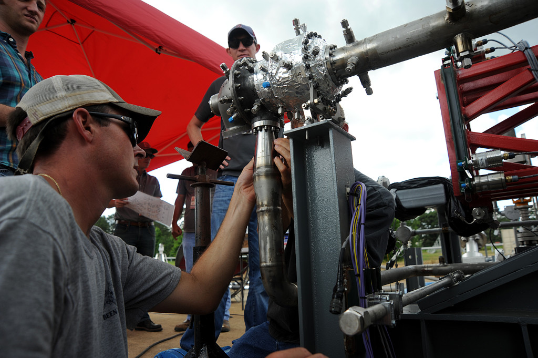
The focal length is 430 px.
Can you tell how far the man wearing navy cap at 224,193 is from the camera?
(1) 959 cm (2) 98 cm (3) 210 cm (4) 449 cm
3
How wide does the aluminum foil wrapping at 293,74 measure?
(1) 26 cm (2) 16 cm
1
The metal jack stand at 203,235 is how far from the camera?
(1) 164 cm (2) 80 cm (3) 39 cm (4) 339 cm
1
